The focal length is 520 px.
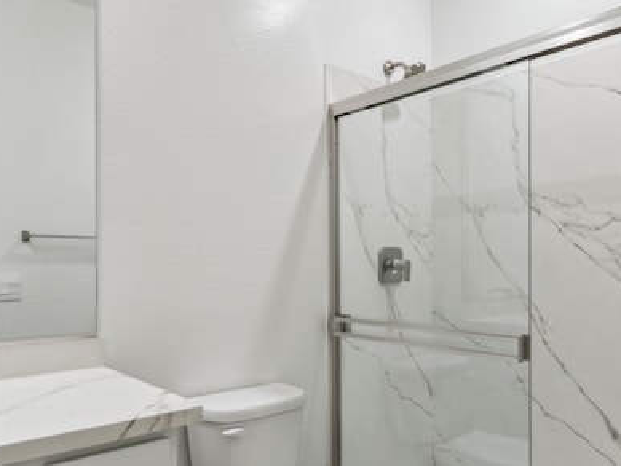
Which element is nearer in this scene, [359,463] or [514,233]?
[514,233]

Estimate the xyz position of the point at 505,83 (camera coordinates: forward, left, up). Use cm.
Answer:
(163, -55, 43)

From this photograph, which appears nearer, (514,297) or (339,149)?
(514,297)

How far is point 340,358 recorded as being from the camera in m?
2.04

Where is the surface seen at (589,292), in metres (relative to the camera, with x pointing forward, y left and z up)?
(1.99, -0.98, -0.22)

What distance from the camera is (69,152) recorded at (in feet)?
4.56

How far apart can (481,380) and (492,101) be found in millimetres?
865

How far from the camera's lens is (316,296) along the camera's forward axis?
2022 mm

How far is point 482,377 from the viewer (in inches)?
67.4

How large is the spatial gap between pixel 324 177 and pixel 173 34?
78 cm

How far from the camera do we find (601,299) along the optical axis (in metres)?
1.97

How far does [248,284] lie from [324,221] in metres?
0.45

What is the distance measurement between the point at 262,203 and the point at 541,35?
948mm

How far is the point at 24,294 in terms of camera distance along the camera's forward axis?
4.25 ft

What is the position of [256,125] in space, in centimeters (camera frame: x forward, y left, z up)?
(184, 20, 37)

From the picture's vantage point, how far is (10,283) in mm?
1274

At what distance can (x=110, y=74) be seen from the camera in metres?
1.47

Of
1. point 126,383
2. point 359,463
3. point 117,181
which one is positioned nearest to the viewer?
point 126,383

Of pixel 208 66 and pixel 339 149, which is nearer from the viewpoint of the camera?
pixel 208 66

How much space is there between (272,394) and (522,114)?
3.66ft

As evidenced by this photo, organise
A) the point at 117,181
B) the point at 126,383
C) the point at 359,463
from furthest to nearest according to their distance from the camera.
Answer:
the point at 359,463 > the point at 117,181 > the point at 126,383

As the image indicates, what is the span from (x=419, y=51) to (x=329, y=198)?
96 centimetres

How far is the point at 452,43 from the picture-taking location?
101 inches
